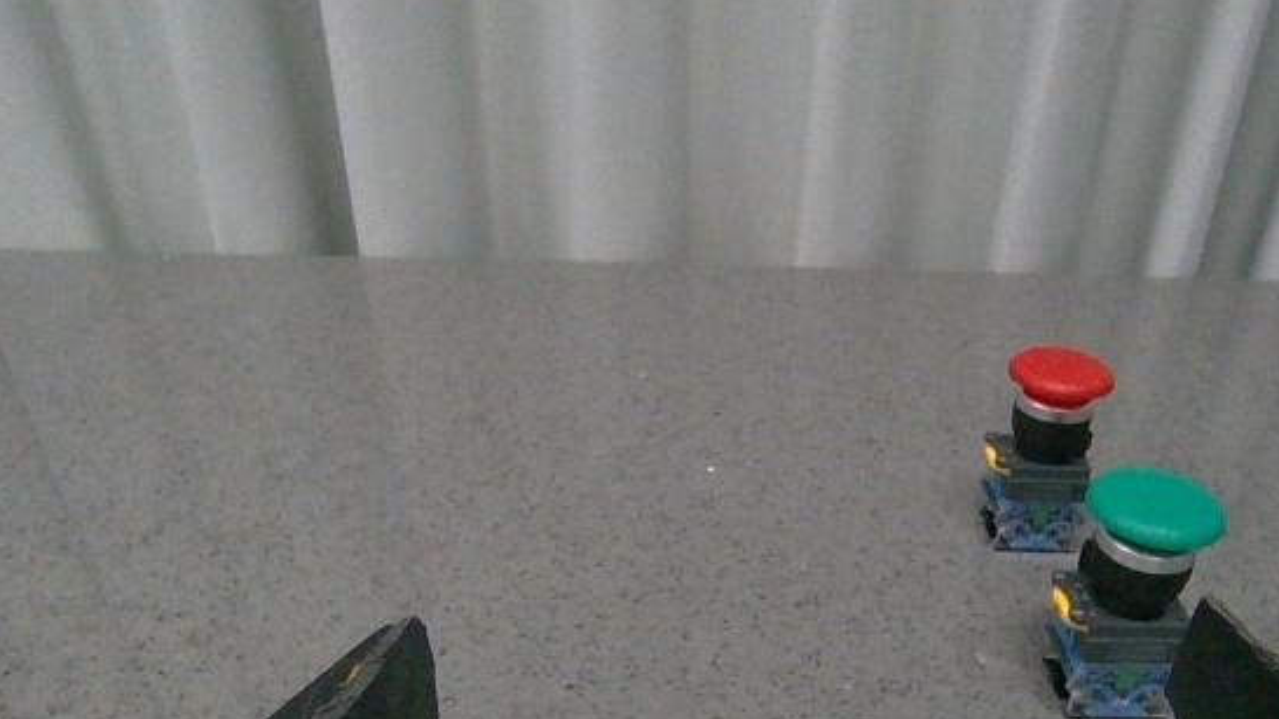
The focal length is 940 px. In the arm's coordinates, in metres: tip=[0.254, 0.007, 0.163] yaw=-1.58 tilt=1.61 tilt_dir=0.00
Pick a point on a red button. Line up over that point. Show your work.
Red button: pixel (1062, 378)
Spot straight below the gripper: below the picture
Error right in the picture ≈ 0.123 m
Error up in the picture ≈ 0.233 m
Picture right, in the arm's axes = (cos(yaw), sin(yaw)) = (cos(-1.58), sin(-1.58)) = (-0.009, -1.000)
Picture up, in the arm's axes = (-sin(yaw), cos(yaw)) = (1.000, -0.009)
Move = error right * picture right + error up * picture up = 0.123 * (-0.009, -1.000) + 0.233 * (1.000, -0.009) = (0.232, -0.125) m
Target = tip + move = (0.254, 0.007) + (0.232, -0.125) = (0.486, -0.118) m
Distance to move = sqrt(0.232^2 + (-0.125)^2) = 0.264 m
Lined up before moving (within 0.02 m)? 0.264 >= 0.02, so no
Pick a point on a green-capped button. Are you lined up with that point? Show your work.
Green-capped button: pixel (1160, 511)
Spot straight below the gripper: below the picture
Error right in the picture ≈ 0.123 m
Error up in the picture ≈ 0.146 m
Picture right, in the arm's axes = (cos(yaw), sin(yaw)) = (cos(-1.58), sin(-1.58)) = (-0.009, -1.000)
Picture up, in the arm's axes = (-sin(yaw), cos(yaw)) = (1.000, -0.009)
Move = error right * picture right + error up * picture up = 0.123 * (-0.009, -1.000) + 0.146 * (1.000, -0.009) = (0.145, -0.124) m
Target = tip + move = (0.254, 0.007) + (0.145, -0.124) = (0.399, -0.117) m
Distance to move = sqrt(0.145^2 + (-0.124)^2) = 0.191 m
Lined up (within 0.02 m)? 0.191 >= 0.02, so no
